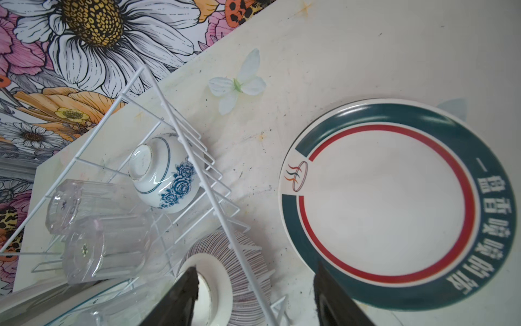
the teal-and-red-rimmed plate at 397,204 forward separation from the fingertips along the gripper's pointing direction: 8.5 centimetres
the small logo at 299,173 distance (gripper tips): 14.1 centimetres
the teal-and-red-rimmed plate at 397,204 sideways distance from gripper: right by 14.2 centimetres
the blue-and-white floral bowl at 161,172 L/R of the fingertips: left
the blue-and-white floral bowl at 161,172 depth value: 22.8 centimetres
